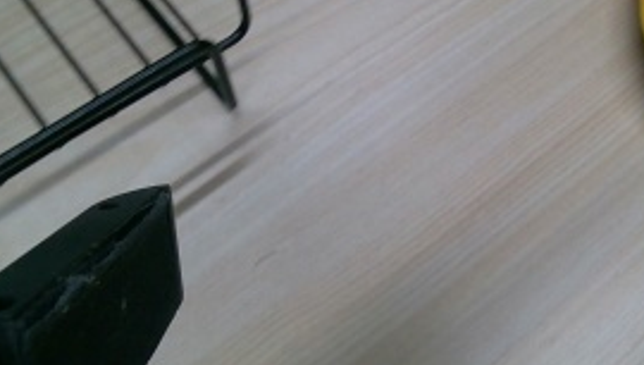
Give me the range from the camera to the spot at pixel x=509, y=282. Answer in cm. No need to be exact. about 17 cm
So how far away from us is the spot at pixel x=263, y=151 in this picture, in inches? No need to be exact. about 8 in
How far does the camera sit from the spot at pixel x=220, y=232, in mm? about 186 mm
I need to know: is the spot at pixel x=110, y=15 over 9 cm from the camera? yes
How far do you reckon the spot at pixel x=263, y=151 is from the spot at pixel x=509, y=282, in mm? about 100 mm
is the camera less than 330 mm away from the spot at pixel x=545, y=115 yes
